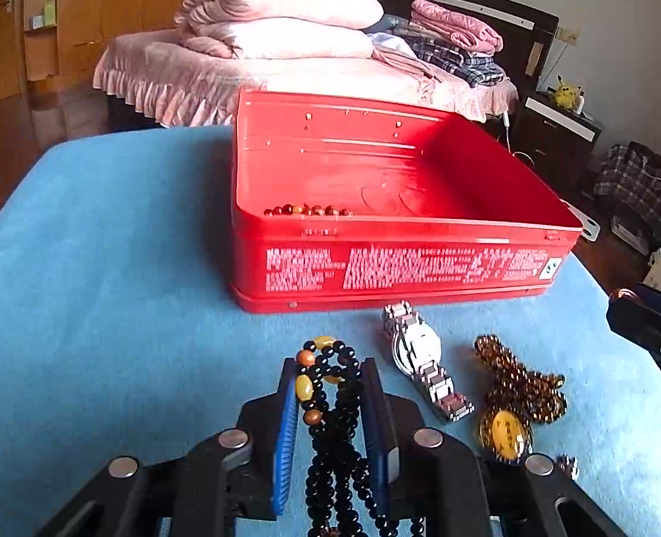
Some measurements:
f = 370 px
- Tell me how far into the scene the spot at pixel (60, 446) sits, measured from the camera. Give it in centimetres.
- Roughly 12.5cm
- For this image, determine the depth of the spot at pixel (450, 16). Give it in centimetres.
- Roughly 140.2cm
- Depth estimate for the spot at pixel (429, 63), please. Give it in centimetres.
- Roughly 155.2cm
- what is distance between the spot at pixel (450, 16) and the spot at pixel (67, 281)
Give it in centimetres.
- Roughly 188.1cm
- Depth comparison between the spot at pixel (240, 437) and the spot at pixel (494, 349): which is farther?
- The spot at pixel (494, 349)
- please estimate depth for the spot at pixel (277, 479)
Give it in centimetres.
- Roughly 6.5cm
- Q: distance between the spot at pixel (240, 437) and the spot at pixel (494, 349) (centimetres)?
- Roughly 17.1cm
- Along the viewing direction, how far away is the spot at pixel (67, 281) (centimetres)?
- Roughly 20.0cm
